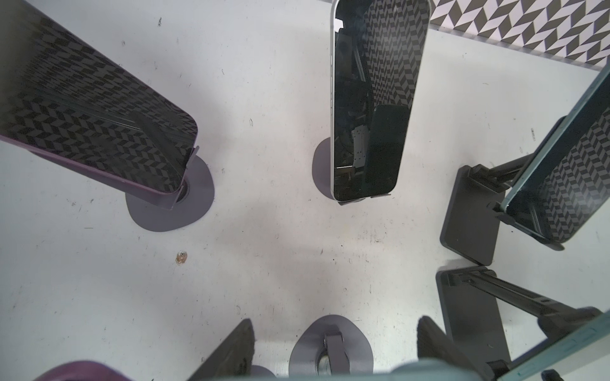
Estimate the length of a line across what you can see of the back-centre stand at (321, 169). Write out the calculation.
Actual size ≈ 6.7 cm
Endpoints: (320, 142), (323, 194)
Size in the image = √((323 - 320)² + (194 - 142)²) = 52 px
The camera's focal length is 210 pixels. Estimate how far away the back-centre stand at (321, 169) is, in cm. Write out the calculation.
Depth = focal length × actual size / size in the image = 210 × 6.7 / 52 = 27.1 cm
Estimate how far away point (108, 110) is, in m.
0.14
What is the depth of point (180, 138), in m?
0.18
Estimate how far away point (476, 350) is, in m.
0.24
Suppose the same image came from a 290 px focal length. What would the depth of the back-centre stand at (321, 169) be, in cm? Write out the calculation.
Depth = focal length × actual size / size in the image = 290 × 6.7 / 52 = 37.4 cm
